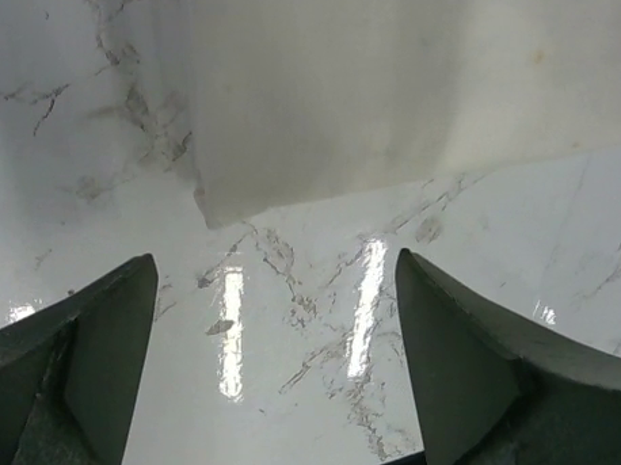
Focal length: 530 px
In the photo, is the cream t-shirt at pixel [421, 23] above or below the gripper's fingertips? Above.
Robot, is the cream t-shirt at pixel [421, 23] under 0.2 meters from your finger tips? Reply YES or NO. YES.
